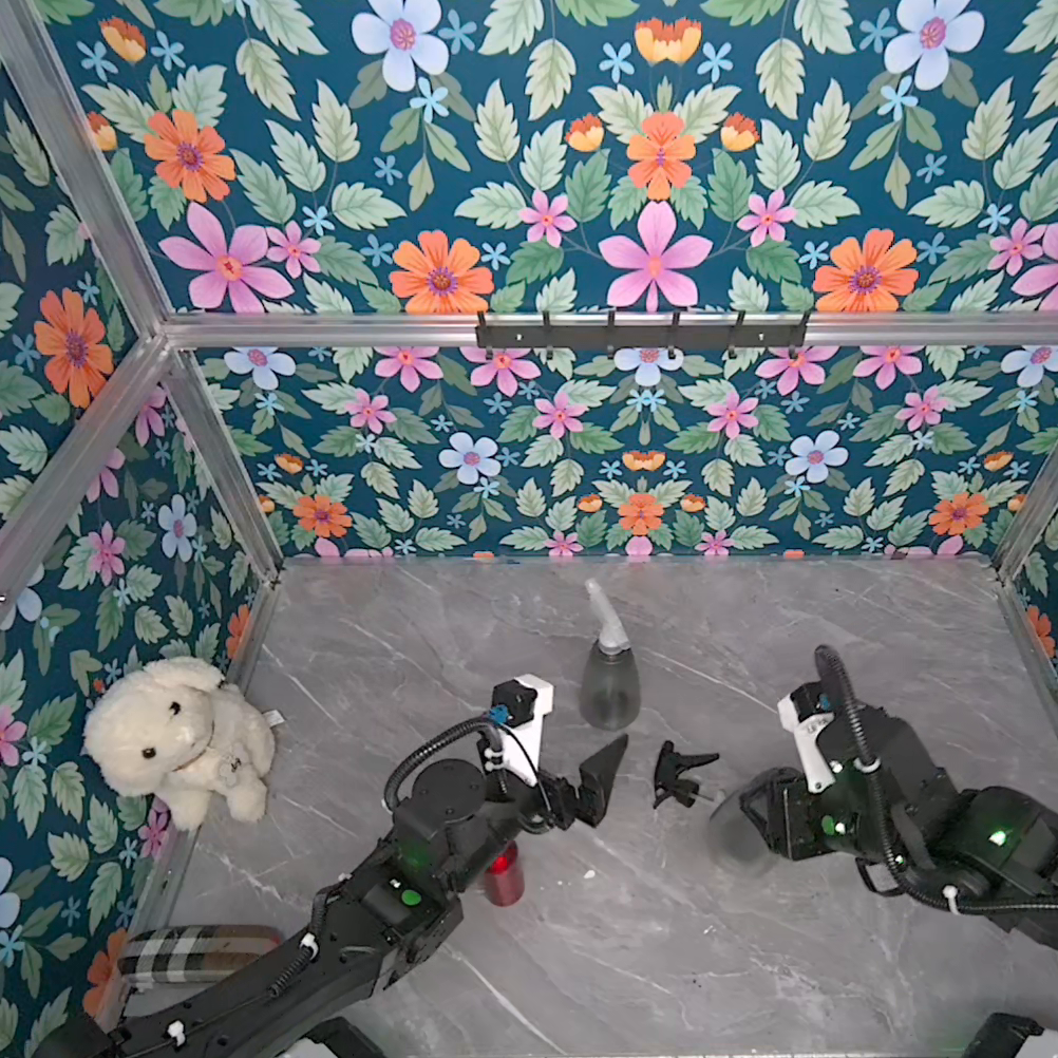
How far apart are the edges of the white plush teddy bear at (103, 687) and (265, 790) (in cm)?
21.6
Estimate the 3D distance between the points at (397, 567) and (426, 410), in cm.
28.3
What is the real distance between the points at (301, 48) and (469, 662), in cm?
71.2
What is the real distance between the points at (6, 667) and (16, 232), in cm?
41.9
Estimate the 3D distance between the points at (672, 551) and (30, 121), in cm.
91.6
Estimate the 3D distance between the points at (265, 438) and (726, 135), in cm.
71.6
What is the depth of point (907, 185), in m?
0.836
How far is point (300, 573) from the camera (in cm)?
123.2
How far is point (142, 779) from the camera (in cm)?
82.7
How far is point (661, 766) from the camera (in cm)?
98.9
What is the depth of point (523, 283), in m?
0.920
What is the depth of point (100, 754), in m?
0.820
